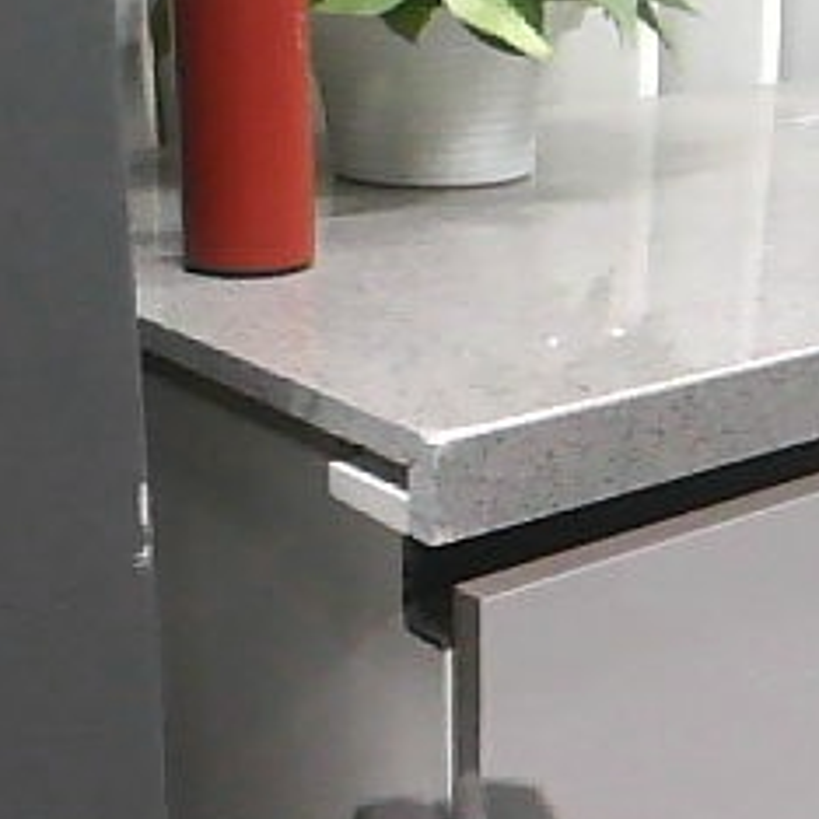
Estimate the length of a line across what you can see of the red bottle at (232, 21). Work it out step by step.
Actual span ≈ 6.7 cm
Opposite edges: (175, 24), (305, 19)
Apparent span = √((305 - 175)² + (24 - 19)²) = 130 px
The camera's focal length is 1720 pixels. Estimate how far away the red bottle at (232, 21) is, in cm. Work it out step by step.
Distance from the camera = focal length · actual span / apparent span = 1720 · 6.7 / 130 = 88.6 cm
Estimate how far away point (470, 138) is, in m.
1.103
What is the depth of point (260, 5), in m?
0.880
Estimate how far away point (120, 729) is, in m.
0.534
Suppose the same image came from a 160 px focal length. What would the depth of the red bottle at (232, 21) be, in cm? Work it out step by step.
Distance from the camera = focal length · actual span / apparent span = 160 · 6.7 / 130 = 8.2 cm
